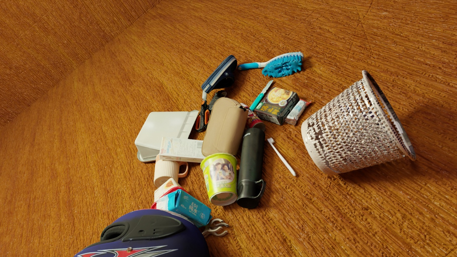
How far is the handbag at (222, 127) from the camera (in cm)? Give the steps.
Edges: (223, 97), (207, 156)
True size across the view ~ 19.8 cm
Size in pixels = sqrt((223 - 207)**2 + (156 - 97)**2) = 61 px
Focal length ~ 330 px
Depth = focal length * true size / size in pixels = 330 * 19.8 / 61 = 107.1 cm
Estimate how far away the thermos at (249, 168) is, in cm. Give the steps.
Edges: (256, 127), (249, 208)
True size across the view ~ 23.3 cm
Size in pixels = sqrt((256 - 249)**2 + (208 - 127)**2) = 81 px
Depth = focal length * true size / size in pixels = 330 * 23.3 / 81 = 94.9 cm
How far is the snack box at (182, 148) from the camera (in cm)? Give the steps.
Edges: (159, 153), (205, 157)
True size across the view ~ 15.8 cm
Size in pixels = sqrt((205 - 159)**2 + (157 - 153)**2) = 46 px
Depth = focal length * true size / size in pixels = 330 * 15.8 / 46 = 113.3 cm
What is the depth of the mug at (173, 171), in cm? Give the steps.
Edges: (154, 170), (188, 170)
True size across the view ~ 11.6 cm
Size in pixels = 188 - 154 = 34 px
Depth = focal length * true size / size in pixels = 330 * 11.6 / 34 = 112.6 cm
